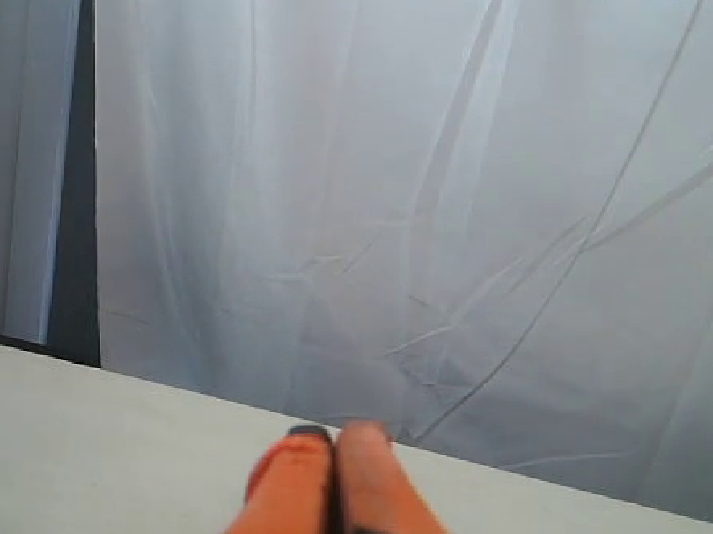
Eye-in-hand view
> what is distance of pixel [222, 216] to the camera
0.808 m
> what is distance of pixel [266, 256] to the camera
0.819 m
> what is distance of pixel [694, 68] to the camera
0.725 m
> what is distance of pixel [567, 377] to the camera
0.851 m
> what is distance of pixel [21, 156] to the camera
0.912 m
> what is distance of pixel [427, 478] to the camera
0.700 m
